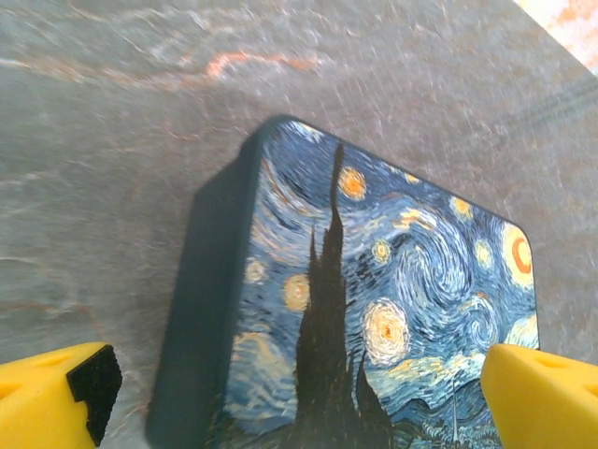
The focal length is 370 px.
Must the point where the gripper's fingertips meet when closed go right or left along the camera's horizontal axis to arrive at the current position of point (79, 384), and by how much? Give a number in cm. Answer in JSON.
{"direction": "left", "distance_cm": 4.8}

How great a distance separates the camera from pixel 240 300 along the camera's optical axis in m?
0.104

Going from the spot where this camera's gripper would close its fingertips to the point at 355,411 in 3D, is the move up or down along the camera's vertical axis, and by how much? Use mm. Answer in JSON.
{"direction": "down", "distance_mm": 25}

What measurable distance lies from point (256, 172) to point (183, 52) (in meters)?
0.118

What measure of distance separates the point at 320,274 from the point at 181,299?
0.220 ft

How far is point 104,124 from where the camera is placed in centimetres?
16.4

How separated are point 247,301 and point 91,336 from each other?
82 mm

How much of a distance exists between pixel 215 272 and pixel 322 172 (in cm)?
5.0

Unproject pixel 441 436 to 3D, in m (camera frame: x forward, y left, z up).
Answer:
(0.136, -0.055, -0.079)

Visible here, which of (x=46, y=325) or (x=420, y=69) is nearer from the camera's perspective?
(x=46, y=325)

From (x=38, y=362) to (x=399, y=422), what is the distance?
11.0cm

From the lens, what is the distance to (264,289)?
0.108 m

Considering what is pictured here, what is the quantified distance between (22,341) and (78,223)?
4.8 cm

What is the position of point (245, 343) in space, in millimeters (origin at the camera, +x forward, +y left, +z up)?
(102, 14, -33)

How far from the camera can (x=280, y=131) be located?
0.403 feet

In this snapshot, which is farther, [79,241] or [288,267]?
[79,241]

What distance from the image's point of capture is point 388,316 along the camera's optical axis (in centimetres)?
13.3

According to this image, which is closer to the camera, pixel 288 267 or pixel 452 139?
pixel 288 267

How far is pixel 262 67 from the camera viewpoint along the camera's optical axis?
221 mm

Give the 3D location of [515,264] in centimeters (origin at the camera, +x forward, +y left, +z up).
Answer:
(19.0, -11.5, -2.0)

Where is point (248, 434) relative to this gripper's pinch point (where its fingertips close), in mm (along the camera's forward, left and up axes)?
(3, 14, -21)

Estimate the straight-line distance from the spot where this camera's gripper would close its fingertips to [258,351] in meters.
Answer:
0.015

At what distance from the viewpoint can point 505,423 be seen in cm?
8.5

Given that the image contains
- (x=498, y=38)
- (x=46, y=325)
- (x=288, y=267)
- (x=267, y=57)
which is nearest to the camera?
(x=288, y=267)

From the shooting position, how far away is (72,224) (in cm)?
15.0

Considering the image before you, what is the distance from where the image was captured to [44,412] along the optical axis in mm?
69

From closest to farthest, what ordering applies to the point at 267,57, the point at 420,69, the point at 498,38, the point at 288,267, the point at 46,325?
1. the point at 288,267
2. the point at 46,325
3. the point at 267,57
4. the point at 420,69
5. the point at 498,38
